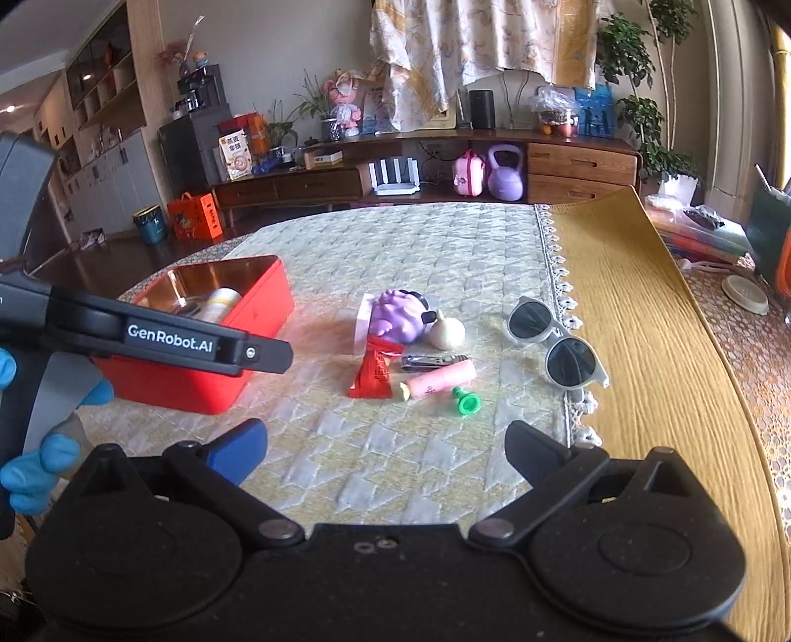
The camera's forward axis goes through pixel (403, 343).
Give the 3D coordinates of the purple knobbly toy relative to the camera origin, in centimeters, with the axis convention x forward, y right, z down. (31.1, 0.7, -1.9)
The camera defines the axes x forward, y right, z down. What's the position of the pink tube relative to it in centimeters? (28.1, 5.5, 2.8)
